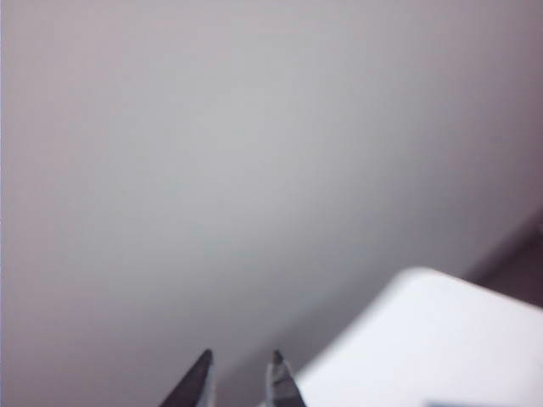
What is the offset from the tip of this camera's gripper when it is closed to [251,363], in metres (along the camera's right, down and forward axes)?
(-0.060, 0.370, 0.896)

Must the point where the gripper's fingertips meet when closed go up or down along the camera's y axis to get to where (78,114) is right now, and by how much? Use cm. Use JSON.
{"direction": "up", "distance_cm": 17.5}

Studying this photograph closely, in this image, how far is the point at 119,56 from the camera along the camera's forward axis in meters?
0.585

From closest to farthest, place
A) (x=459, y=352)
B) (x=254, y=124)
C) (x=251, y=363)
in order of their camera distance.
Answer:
(x=459, y=352)
(x=254, y=124)
(x=251, y=363)

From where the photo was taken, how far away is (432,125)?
1001 mm

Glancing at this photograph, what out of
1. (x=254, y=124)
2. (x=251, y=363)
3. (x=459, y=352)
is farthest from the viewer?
(x=251, y=363)

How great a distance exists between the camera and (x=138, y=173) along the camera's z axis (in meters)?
0.668

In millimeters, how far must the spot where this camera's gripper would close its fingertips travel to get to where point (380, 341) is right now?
571

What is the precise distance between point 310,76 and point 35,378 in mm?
754

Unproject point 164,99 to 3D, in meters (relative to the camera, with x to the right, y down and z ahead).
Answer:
(-0.191, -0.175, 0.644)

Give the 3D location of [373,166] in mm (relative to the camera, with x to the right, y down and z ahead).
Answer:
(237, -95, 960)

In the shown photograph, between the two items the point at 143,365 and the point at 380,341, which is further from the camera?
the point at 143,365

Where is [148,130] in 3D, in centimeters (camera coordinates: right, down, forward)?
(-21.8, -12.5, 65.0)

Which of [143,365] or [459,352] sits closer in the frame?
[459,352]

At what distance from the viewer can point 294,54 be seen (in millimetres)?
723

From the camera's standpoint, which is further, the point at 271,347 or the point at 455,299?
the point at 271,347

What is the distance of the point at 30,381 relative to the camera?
0.684 metres

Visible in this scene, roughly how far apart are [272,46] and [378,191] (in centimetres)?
48.5

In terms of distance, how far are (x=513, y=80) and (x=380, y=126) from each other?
0.472 m

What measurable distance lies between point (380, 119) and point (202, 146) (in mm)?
437

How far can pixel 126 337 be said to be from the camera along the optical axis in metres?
0.765

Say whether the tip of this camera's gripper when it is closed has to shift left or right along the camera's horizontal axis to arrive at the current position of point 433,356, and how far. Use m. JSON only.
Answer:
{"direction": "right", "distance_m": 0.234}

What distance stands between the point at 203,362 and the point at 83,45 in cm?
59.8

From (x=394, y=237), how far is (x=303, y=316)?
1.139 feet

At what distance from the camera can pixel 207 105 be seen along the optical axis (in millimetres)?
685

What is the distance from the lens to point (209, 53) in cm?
64.8

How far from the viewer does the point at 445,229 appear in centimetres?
123.4
